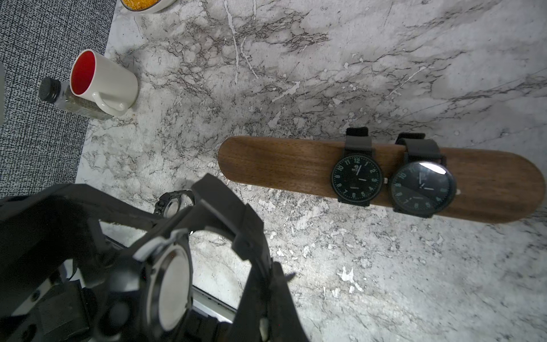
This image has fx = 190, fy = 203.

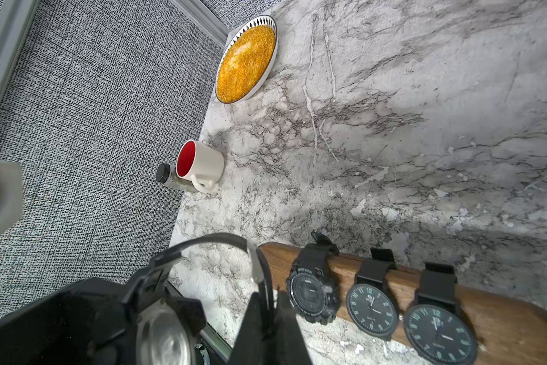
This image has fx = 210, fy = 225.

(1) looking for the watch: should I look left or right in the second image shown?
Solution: Right
